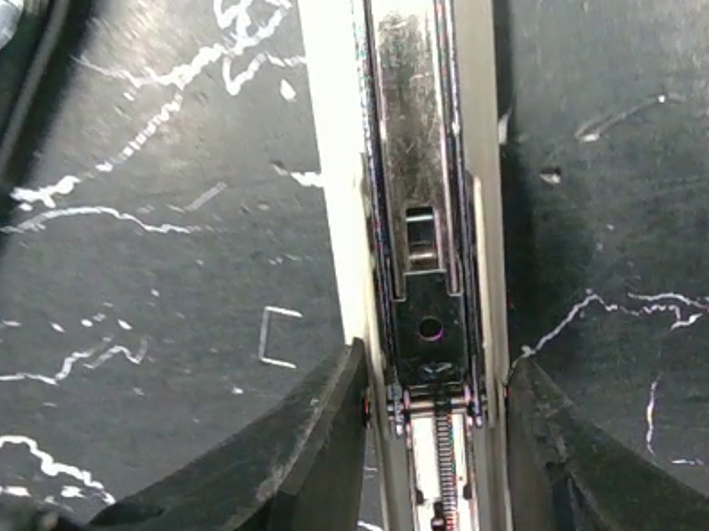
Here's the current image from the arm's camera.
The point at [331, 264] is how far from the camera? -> From where the picture was taken, the point at [331, 264] is about 16.6 centimeters away.
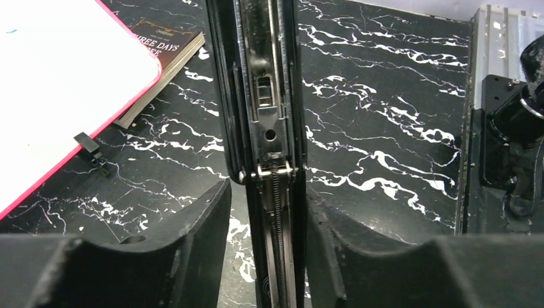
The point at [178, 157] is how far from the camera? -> From where the picture was taken, the point at [178, 157] is about 37.6 centimeters away.
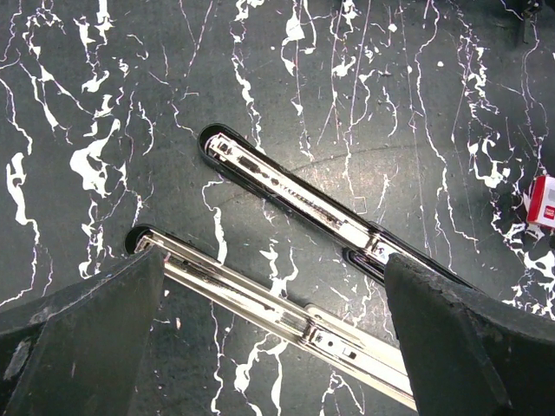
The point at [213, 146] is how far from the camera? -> From where the picture was taken, the point at [213, 146] is about 25.8 centimeters away.
